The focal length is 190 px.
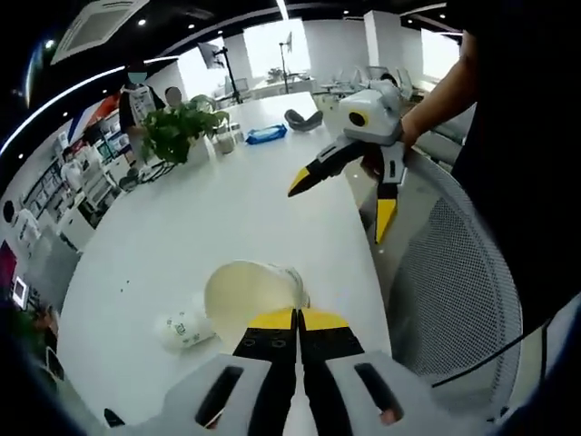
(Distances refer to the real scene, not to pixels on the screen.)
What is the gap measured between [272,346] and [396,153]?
0.790 ft

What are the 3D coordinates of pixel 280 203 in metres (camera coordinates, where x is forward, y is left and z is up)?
(0.470, 0.037, 0.036)

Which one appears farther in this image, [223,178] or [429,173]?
[223,178]

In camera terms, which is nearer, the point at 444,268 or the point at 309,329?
the point at 309,329

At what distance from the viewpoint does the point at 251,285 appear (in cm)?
11.4

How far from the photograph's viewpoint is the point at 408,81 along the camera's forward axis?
2069 millimetres

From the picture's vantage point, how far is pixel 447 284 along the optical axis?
212 mm

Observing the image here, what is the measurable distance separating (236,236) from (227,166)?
361mm

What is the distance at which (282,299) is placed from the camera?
0.109m

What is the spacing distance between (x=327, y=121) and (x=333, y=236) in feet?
10.687

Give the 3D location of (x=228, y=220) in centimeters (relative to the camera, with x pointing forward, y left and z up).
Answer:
(45.6, 16.5, -0.6)

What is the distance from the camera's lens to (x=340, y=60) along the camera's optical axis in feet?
12.316

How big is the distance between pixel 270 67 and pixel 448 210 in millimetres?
5644

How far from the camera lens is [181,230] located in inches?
18.11

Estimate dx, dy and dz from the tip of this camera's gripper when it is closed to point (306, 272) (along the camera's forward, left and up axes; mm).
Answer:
(204, -22, -47)

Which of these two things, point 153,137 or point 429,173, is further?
point 153,137

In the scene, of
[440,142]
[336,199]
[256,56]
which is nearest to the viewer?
[336,199]

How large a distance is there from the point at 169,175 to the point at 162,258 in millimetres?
520

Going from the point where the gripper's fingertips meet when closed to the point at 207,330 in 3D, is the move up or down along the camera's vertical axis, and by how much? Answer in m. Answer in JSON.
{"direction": "down", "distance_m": 0.118}

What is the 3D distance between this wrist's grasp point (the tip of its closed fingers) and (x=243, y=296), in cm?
3.2

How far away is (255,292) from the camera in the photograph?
4.46 inches

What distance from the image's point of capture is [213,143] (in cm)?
75.4

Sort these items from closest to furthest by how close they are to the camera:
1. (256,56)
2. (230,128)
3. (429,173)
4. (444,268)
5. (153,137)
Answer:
(444,268)
(429,173)
(153,137)
(230,128)
(256,56)

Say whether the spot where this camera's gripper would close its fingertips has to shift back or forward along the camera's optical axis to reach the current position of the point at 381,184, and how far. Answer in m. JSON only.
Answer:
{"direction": "forward", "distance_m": 0.083}

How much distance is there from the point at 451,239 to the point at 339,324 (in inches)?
9.77

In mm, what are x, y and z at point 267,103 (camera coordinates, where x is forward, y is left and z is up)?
(1450, 243, 996)

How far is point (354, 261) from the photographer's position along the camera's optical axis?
12.97 inches
